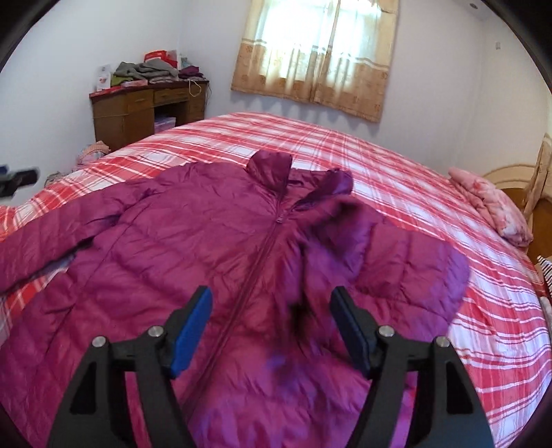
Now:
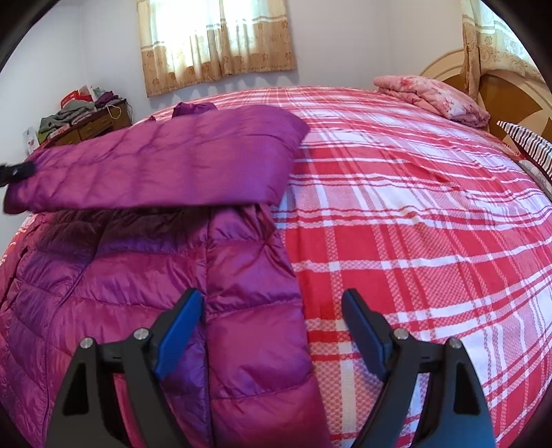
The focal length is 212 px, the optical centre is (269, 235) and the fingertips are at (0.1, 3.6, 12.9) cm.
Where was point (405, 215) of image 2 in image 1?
[464, 355]
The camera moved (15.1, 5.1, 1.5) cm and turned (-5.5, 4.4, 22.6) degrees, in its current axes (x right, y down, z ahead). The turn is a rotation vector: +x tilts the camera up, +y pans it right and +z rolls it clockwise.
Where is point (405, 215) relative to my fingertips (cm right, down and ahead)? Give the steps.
Same point in image 1: (464, 355)
Lens distortion: too large to triangulate
Depth ~ 16.2 cm
Right of the camera ~ 12.3 cm
Down from the camera ~ -1.8 cm
Offset = (right, down, depth) - fingertips = (12.3, -1.8, 16.2) - (0.1, 3.6, 12.9) = (12.2, -5.4, 3.3) cm
Would closing now pinch that exact spot? no
